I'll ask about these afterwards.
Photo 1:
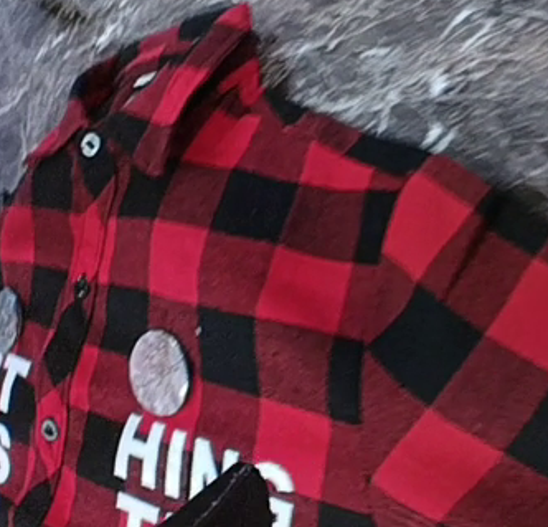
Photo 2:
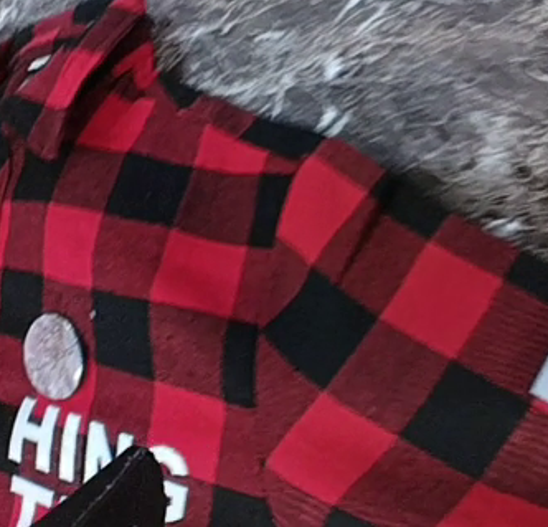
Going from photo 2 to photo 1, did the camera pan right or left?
left

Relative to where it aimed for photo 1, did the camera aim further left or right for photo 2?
right

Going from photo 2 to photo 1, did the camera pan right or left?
left

